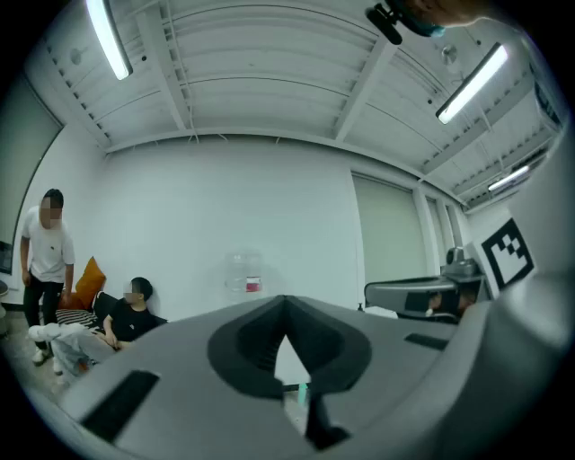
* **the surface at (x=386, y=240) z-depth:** 157 cm.
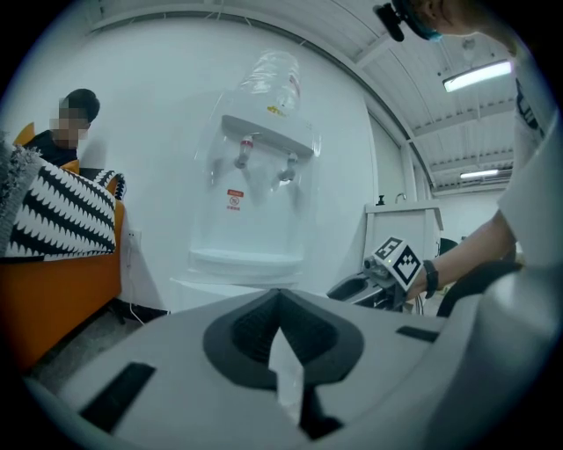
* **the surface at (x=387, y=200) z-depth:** 144 cm.
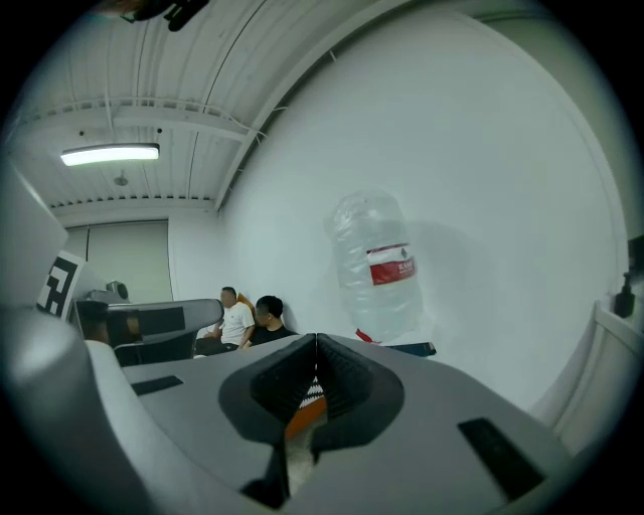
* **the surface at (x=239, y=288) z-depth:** 214 cm.
